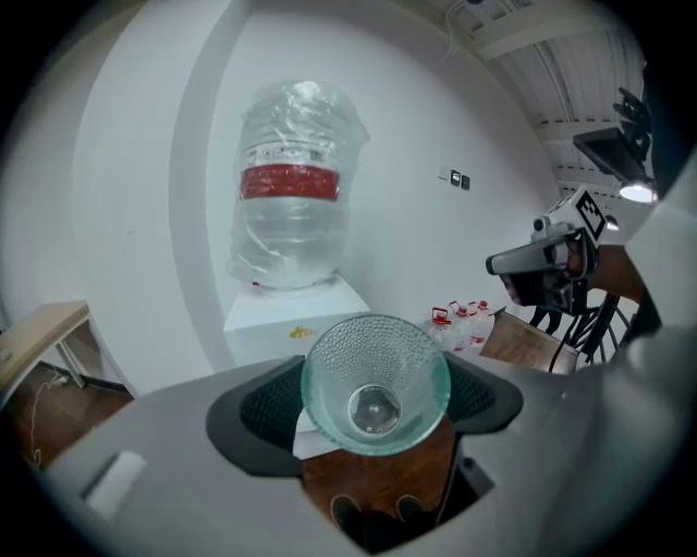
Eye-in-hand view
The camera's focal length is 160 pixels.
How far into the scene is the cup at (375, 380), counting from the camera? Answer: approx. 0.085 metres
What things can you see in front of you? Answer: I can see a clear glass, a large plastic-wrapped water bottle on a white dispenser, some smaller bottles with red caps, and a wooden table.
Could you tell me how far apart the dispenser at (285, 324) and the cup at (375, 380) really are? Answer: approx. 0.233 metres
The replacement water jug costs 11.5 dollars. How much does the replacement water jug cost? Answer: 11.5 dollars
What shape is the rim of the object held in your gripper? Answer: Round, like a circle
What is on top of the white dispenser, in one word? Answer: Bottle
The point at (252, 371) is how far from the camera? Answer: approx. 0.064 metres
